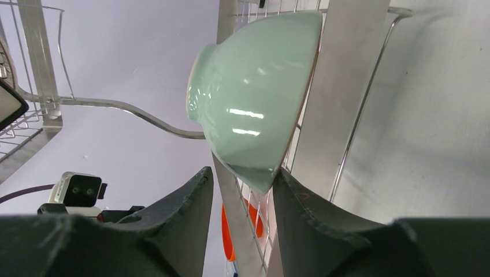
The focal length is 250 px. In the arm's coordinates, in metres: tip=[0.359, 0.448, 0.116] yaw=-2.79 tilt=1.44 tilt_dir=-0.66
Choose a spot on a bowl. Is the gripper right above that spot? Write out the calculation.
Bowl: pixel (252, 70)
Where the gripper would land: (381, 169)
Gap right in the picture ~ 0.036 m (measured in the arm's xy plane; from this camera angle, the point appears left of the landing spot)
Gap up in the picture ~ 0.048 m
Picture right, in the arm's axes = (cos(yaw), sin(yaw)) = (cos(-2.79), sin(-2.79)) = (-0.939, -0.344)
Picture up, in the arm's axes = (-sin(yaw), cos(yaw)) = (0.344, -0.939)
Move = gap right * picture right + gap up * picture up = 0.036 * (-0.939, -0.344) + 0.048 * (0.344, -0.939) = (-0.017, -0.057) m
New position = tip + move = (0.359, 0.448) + (-0.017, -0.057) = (0.342, 0.391) m
Distance to move = sqrt((-0.017)**2 + (-0.057)**2) = 0.059 m
Lined up (within 0.02 m)? 0.059 >= 0.02, so no
